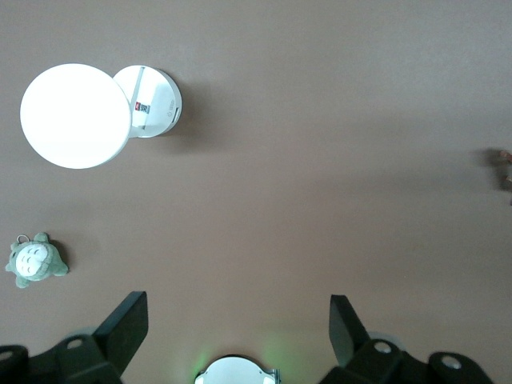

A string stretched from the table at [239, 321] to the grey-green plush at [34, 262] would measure 16.8 in.
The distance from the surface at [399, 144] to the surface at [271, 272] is 13.8 in.
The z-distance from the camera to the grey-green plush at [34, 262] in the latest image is 23.3 in.
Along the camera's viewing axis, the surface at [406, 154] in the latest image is 22.0 in out.
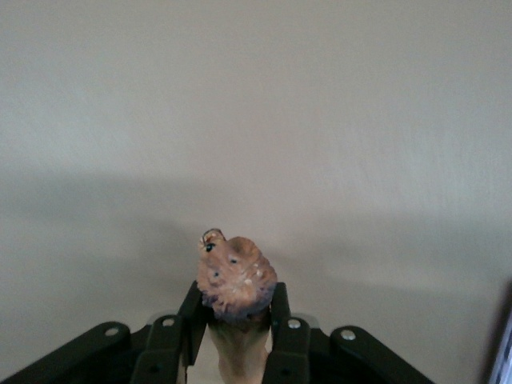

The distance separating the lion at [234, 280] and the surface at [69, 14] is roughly 9.0 in.
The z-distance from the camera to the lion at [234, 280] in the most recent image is 4.7 in.
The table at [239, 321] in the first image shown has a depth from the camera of 27.0 in.
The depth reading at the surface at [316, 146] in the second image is 8.6 in.
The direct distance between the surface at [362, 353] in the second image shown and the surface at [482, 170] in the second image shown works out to 7.2 in.
